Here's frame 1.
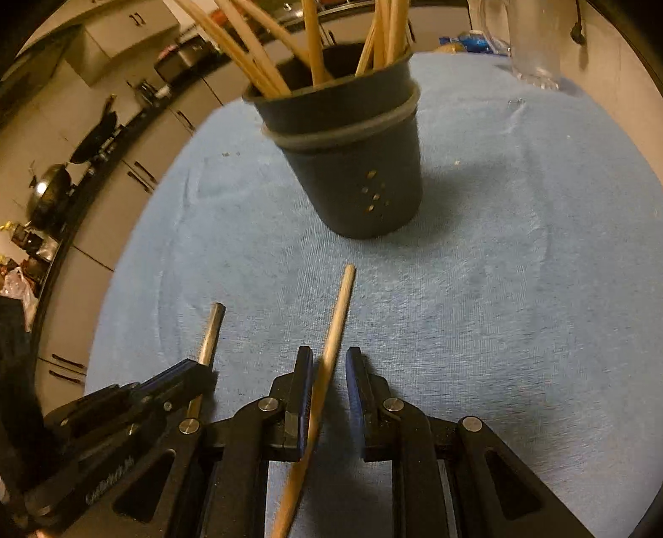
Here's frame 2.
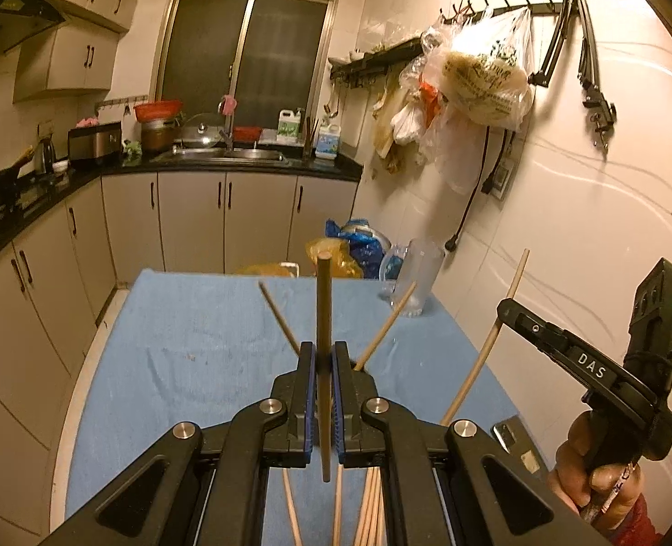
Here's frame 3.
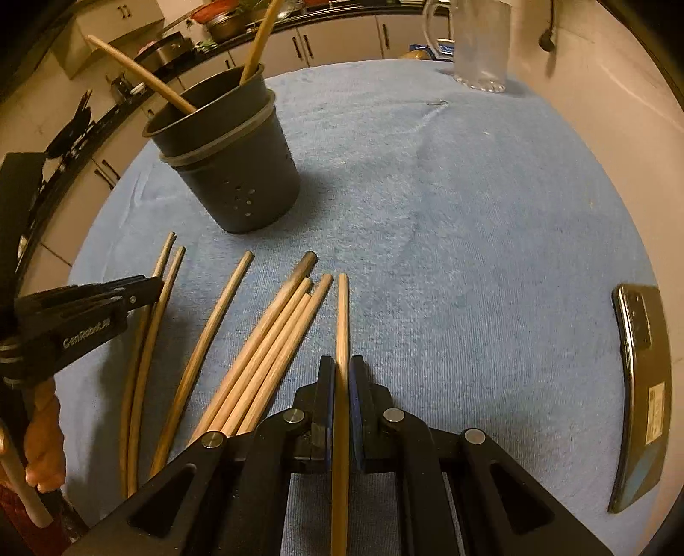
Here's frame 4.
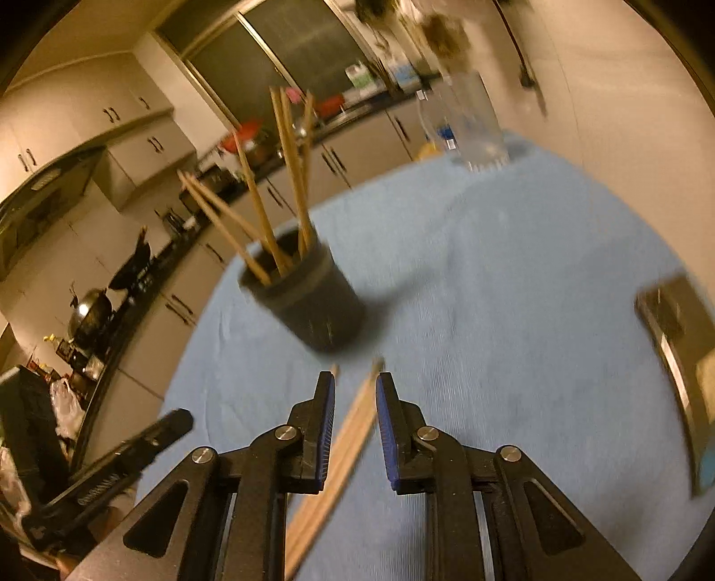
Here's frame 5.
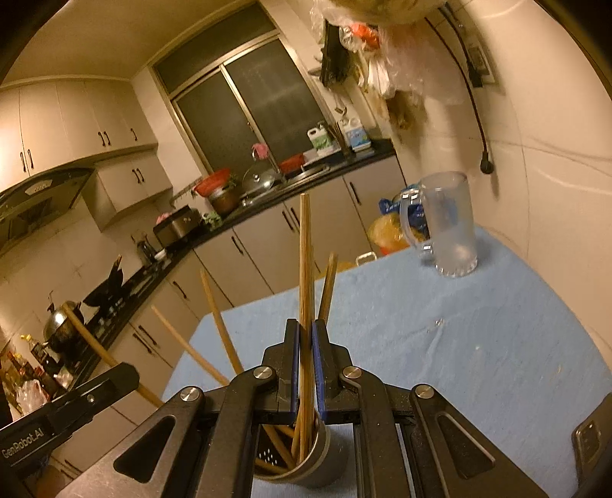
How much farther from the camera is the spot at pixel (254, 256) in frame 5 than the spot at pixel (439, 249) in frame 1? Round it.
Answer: 137 centimeters
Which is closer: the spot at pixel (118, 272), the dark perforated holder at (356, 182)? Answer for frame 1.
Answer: the dark perforated holder at (356, 182)
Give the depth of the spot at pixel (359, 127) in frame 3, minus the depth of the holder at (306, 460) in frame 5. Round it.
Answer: 9 centimeters
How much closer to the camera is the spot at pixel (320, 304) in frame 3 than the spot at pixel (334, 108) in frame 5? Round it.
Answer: 129 centimeters
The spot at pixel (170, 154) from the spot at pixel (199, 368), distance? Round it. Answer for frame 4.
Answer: roughly 187 centimeters
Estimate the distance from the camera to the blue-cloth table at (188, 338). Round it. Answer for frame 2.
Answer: roughly 41 centimeters
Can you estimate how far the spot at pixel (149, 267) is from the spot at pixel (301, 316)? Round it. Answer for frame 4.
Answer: roughly 139 centimeters
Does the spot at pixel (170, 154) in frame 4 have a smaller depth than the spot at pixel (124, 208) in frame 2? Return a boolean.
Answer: false
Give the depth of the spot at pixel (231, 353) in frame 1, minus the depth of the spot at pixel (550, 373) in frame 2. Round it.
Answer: -31 centimeters
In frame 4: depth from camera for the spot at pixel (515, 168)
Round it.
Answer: roughly 31 centimeters
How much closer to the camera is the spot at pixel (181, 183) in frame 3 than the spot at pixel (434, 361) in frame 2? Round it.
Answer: 25 centimeters
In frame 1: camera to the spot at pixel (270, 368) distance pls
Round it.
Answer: roughly 14 centimeters
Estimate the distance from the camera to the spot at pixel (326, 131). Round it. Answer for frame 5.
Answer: roughly 158 centimeters
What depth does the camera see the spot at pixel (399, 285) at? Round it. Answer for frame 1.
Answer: roughly 14 centimeters
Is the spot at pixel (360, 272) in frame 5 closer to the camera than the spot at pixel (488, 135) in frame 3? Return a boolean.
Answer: false
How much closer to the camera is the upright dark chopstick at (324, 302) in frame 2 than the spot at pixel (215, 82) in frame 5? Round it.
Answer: 133 centimeters
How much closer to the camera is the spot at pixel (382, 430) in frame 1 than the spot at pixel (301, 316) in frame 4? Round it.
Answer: 16 centimeters
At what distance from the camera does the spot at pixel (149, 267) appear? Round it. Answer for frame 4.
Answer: roughly 114 centimeters
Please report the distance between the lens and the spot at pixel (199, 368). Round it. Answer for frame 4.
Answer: roughly 38 centimeters
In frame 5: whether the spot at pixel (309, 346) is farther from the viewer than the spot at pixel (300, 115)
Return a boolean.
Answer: false
